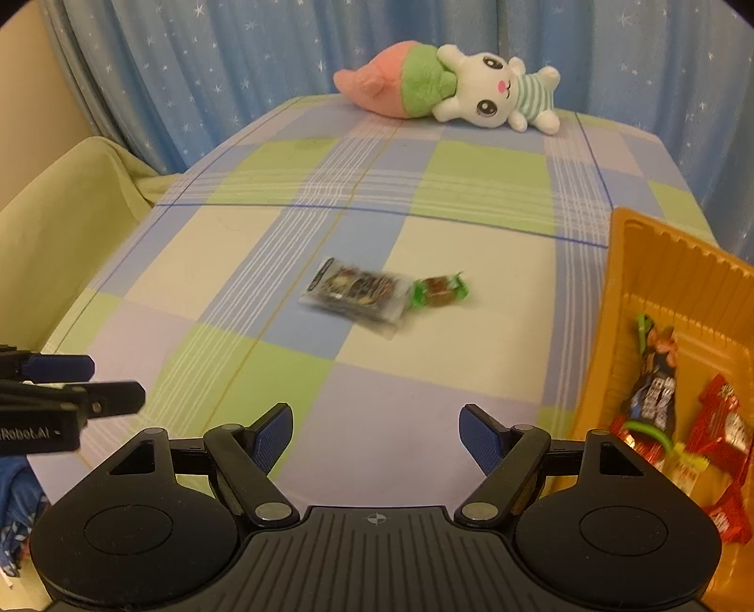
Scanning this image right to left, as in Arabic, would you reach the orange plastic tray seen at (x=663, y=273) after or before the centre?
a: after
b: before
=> b: before
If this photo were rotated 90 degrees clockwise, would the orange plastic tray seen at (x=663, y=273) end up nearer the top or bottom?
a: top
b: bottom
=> b: bottom
